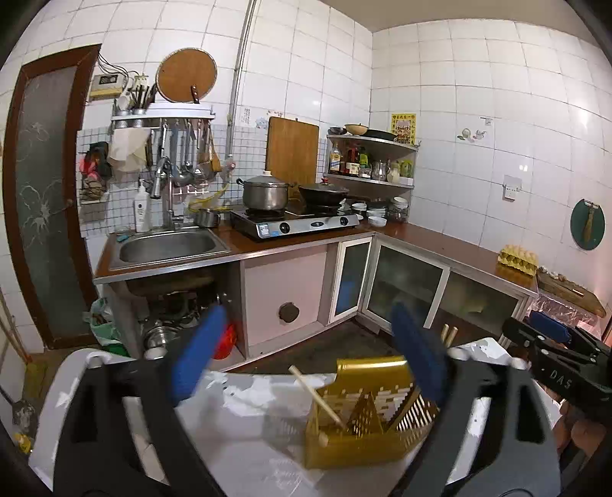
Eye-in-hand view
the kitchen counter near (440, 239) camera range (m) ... 1.46
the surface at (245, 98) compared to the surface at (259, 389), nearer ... surface at (259, 389)
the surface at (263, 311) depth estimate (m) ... 1.18
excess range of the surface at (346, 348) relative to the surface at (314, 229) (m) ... 0.19
